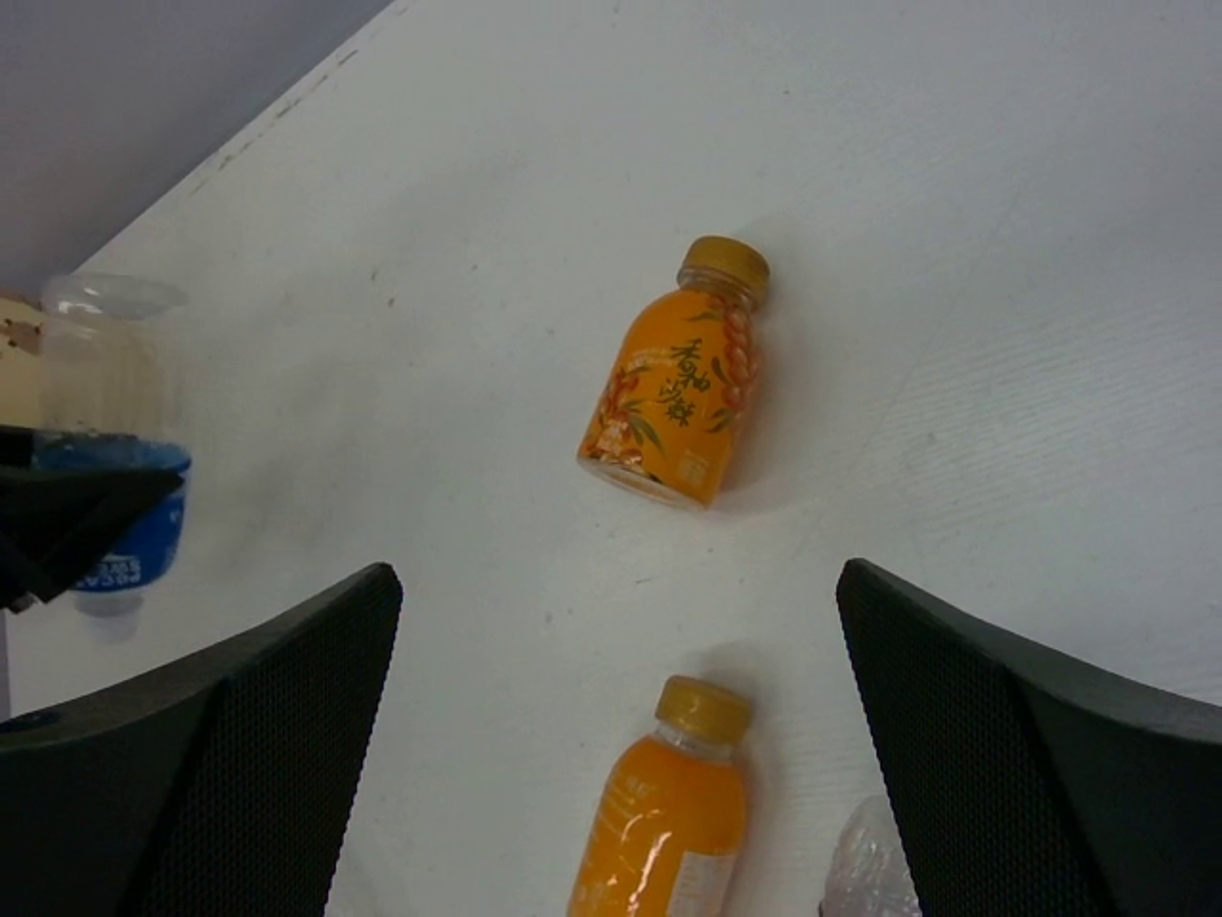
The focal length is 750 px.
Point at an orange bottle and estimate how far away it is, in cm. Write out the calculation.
Location: (669, 831)
Edge pixels: (605, 789), (746, 832)
Apparent size = √((746 - 605)² + (832 - 789)²) = 147 px
Real size ≈ 6.3 cm
Distance from the camera = focal length × real size / apparent size = 750 × 6.3 / 147 = 32.1 cm
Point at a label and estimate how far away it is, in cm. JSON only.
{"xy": [701, 879], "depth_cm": 30.5}
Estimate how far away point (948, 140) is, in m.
0.324
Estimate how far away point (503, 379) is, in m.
0.436
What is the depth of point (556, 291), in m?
0.422
